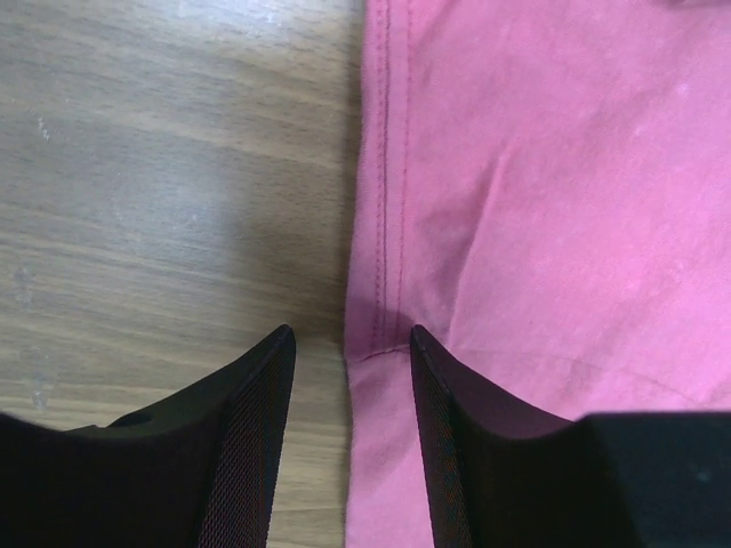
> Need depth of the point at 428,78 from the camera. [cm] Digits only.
12.2
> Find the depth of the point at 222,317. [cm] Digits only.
14.7
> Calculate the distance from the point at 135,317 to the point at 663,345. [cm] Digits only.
19.4
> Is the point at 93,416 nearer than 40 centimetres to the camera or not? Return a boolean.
true
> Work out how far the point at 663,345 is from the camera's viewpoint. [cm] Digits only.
17.4
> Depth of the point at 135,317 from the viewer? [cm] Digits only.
14.3
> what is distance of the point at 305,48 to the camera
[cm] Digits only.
11.7
